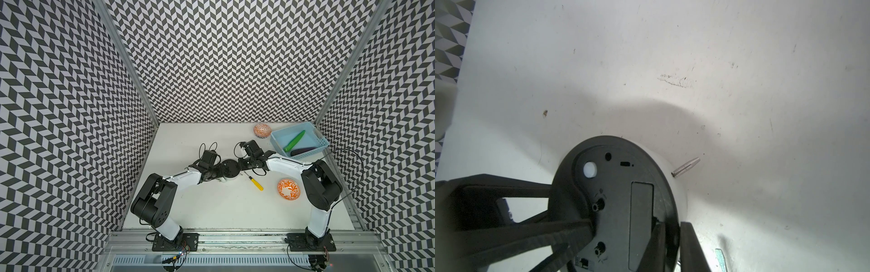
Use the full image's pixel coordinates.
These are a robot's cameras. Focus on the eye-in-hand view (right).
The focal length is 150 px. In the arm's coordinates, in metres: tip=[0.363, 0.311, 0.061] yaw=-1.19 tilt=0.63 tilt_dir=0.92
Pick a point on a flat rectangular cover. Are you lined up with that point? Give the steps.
Flat rectangular cover: at (642, 224)
Spot straight below the gripper: (678, 200)
Gap right in the image ≈ -0.009 m
Gap up in the image ≈ 0.001 m
Image right, in the arm's axes = (cos(yaw), sin(yaw)) = (cos(-1.19), sin(-1.19)) = (0.372, -0.928)
Image up, in the arm's axes = (-sin(yaw), cos(yaw)) = (0.928, 0.372)
Move = gap right * image right + gap up * image up = -0.009 * (0.372, -0.928) + 0.001 * (0.928, 0.372) = (-0.002, 0.009) m
New position = tip + move = (0.363, 0.311) + (-0.002, 0.009) = (0.361, 0.320) m
Distance to move = sqrt((-0.002)^2 + 0.009^2) = 0.009 m
Lined up (within 0.02 m)? 0.009 < 0.02, so yes
